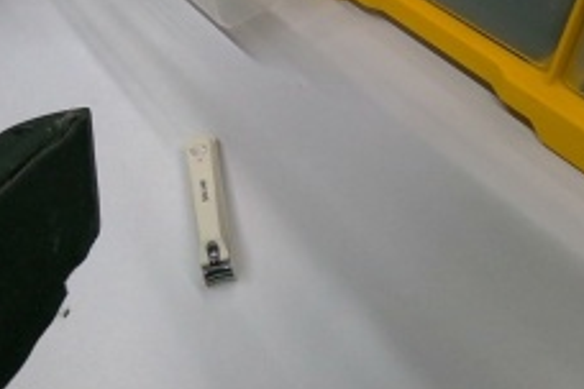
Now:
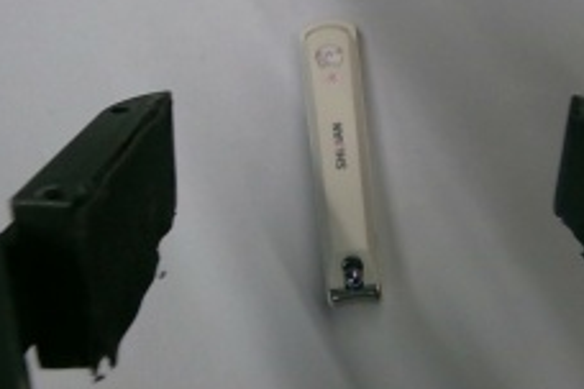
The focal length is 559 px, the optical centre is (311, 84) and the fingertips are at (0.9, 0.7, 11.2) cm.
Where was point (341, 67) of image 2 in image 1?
[205, 155]
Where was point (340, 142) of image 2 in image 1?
[205, 188]
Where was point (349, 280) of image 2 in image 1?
[211, 257]
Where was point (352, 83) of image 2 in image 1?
[212, 162]
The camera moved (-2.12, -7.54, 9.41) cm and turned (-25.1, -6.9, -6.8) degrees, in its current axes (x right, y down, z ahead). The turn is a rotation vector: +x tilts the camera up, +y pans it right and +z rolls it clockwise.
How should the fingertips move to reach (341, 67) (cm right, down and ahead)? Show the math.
In image 1: (205, 155)
Lens distortion: small
Corrected for the turn = (205, 155) rotated by (25.1, 6.9, 6.8) degrees = (278, -105)
Shift in y = -105 - 67 = -172 px
Pixels from centre = -105 - 84 = -189 px
Depth = (focal length × move down - pixels from centre × move ahead) / shift = (559 × (-7.54) - (-189) × 9.41) / (-172) = (-4214.86 - (-1778.49)) / (-172) = -2436.37 / (-172) = 14.2 cm
Right of the camera = (x - centre x) × depth / focal length = (341 - 311) × 14.2 / 559 = 0.8 cm
Down from the camera = (y - centre y) × depth / focal length = (67 - 84) × 14.2 / 559 = -0.4 cm
From the fingertips = (right, down, depth) - fingertips = (0.8, -0.4, 14.2) - (0.9, 0.7, 11.2) = (-0.1, -1.1, 3.0) cm
If I closed now, would that point be between the fingertips? no
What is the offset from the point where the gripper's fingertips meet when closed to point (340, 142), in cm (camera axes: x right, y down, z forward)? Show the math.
In image 1: (205, 188)
Lens distortion: small
Corrected for the turn = (205, 188) rotated by (25.1, 6.9, 6.8) degrees = (276, -70)
Shift in y = -70 - 142 = -212 px
Pixels from centre = -70 - 84 = -154 px
Depth = (focal length × move down - pixels from centre × move ahead) / shift = (559 × (-7.54) - (-154) × 9.41) / (-212) = (-4214.86 - (-1449.14)) / (-212) = -2765.72 / (-212) = 13.0 cm
Right of the camera = (x - centre x) × depth / focal length = (340 - 311) × 13.0 / 559 = 0.7 cm
Down from the camera = (y - centre y) × depth / focal length = (142 - 84) × 13.0 / 559 = 1.3 cm
From the fingertips = (right, down, depth) - fingertips = (0.7, 1.3, 13.0) - (0.9, 0.7, 11.2) = (-0.2, 0.6, 1.8) cm
If I closed now, would that point be between the fingertips? maybe
